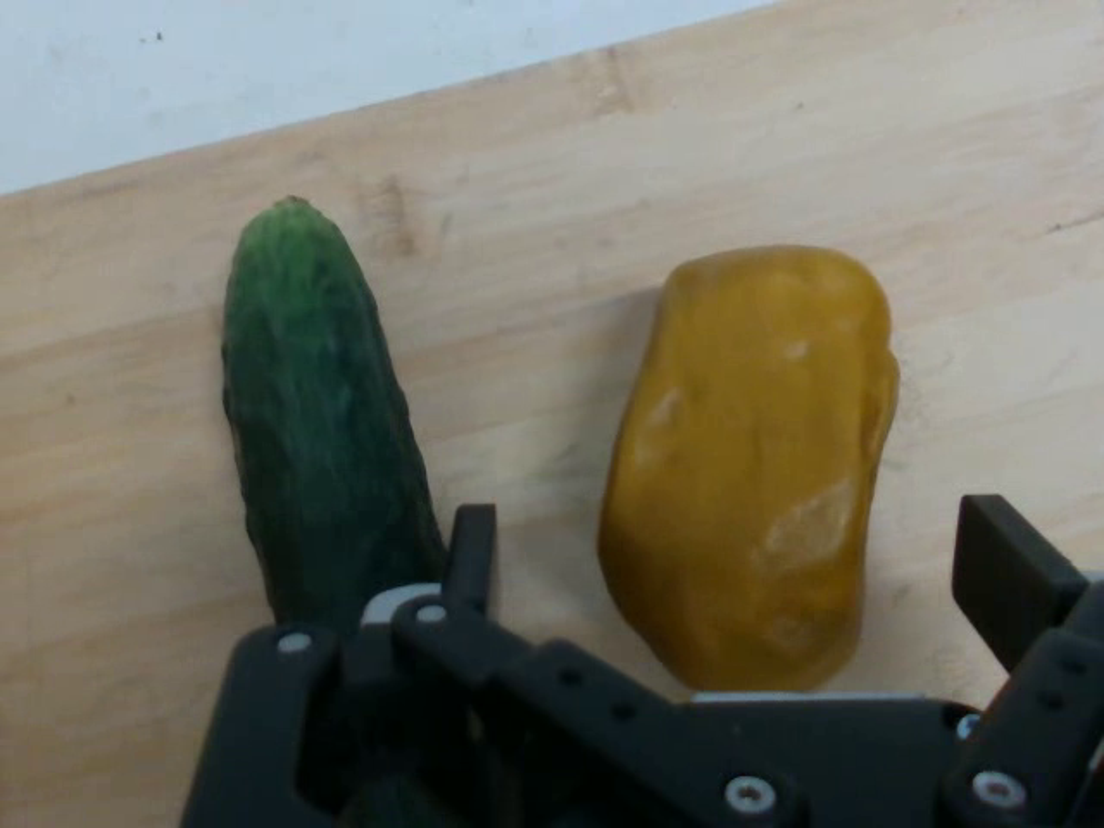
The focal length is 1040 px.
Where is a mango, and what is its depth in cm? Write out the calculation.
Pixel: (761, 409)
Edge pixels: (614, 445), (873, 486)
Apparent size = √((873 − 614)² + (486 − 445)²) = 262 px
True size ≈ 4.9 cm
Distance = focal length × true size / apparent size = 1040 × 4.9 / 262 = 19.5 cm
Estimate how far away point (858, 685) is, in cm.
22.9
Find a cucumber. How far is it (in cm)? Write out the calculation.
Pixel: (342, 530)
Edge pixels: (234, 440), (403, 392)
Apparent size = √((403 − 234)² + (440 − 392)²) = 176 px
True size ≈ 3.7 cm
Distance = focal length × true size / apparent size = 1040 × 3.7 / 176 = 21.9 cm
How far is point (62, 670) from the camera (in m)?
0.243
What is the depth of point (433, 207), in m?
0.268
